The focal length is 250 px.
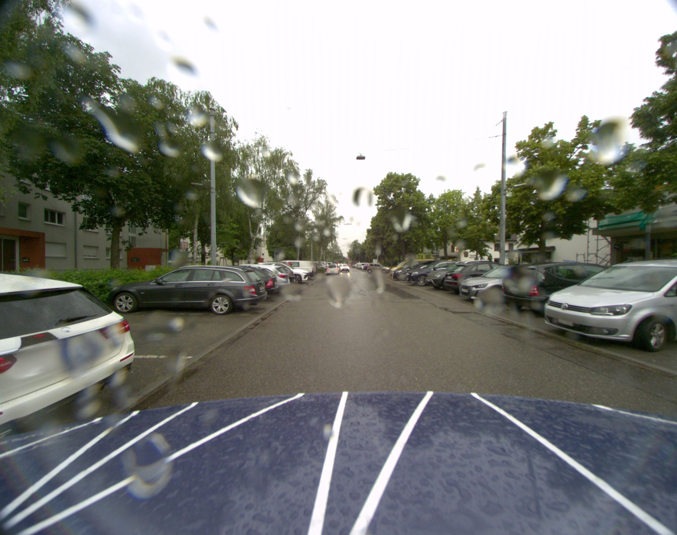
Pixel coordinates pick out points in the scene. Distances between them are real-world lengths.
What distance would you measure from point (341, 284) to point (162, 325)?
1287cm

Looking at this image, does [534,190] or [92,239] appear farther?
[92,239]

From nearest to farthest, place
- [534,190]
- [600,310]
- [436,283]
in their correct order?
[600,310]
[436,283]
[534,190]

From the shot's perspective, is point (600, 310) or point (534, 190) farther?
point (534, 190)

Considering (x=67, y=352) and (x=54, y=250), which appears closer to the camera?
(x=67, y=352)

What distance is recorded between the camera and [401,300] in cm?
1116

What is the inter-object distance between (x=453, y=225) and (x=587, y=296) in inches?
1013

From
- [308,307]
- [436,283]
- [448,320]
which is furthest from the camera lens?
[436,283]

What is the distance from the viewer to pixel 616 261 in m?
18.2

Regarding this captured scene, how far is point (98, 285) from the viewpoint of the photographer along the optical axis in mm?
7734

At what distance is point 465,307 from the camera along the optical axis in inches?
377

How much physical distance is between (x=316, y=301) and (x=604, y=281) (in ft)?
29.9

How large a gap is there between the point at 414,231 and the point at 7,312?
3236cm

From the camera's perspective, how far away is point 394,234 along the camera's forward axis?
31.2 meters

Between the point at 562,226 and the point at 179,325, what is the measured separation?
84.6 feet

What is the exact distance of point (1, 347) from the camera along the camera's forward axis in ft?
6.84

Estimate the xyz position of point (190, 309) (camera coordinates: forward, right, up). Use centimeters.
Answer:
(751, -433, -125)

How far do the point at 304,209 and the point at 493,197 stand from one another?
23.5m

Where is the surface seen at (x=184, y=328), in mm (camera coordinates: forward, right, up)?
(6626, -3970, -1570)

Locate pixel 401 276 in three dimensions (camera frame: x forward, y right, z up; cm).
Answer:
(2280, 581, -78)

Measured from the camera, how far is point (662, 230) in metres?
14.9

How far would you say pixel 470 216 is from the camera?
2627cm

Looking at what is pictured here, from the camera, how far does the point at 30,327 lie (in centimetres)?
233
